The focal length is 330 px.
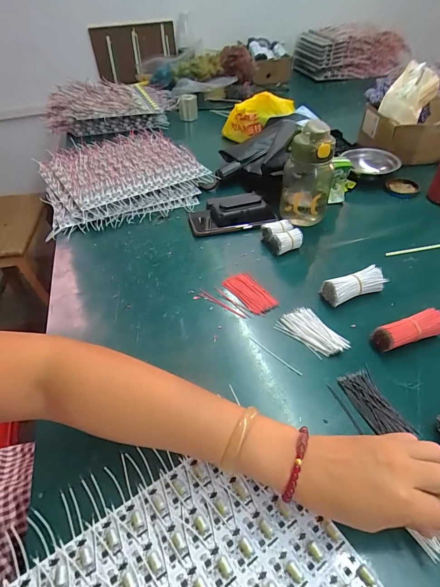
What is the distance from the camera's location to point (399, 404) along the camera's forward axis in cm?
37.1

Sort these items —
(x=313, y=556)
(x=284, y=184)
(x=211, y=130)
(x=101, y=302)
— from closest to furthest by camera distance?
(x=313, y=556) < (x=101, y=302) < (x=284, y=184) < (x=211, y=130)

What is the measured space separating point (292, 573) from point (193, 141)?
1.059 m

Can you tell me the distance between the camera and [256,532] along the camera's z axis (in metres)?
0.290

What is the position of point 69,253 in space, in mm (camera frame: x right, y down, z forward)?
(-257, -68, 567)

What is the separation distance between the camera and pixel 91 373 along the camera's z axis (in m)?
0.283

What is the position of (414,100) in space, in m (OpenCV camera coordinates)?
(0.413, -0.410, 0.705)

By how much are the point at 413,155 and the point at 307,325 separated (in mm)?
567

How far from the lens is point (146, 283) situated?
1.714 feet

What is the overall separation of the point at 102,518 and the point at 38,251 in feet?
3.474

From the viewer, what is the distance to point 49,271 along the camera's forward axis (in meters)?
1.178

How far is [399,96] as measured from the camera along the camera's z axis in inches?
27.17

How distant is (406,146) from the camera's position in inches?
29.35

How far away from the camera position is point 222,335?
1.468 ft

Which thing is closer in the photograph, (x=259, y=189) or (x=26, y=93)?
(x=259, y=189)

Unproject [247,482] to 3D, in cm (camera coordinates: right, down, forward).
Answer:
(2.6, 18.1, 31.8)

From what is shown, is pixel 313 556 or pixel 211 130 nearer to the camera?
pixel 313 556

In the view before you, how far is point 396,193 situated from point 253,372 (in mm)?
536

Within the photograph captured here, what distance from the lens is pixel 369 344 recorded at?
0.439 metres

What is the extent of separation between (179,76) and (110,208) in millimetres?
697

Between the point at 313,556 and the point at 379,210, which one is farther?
the point at 379,210

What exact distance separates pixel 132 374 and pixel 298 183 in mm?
443

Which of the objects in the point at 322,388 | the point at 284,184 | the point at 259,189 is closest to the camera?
the point at 322,388
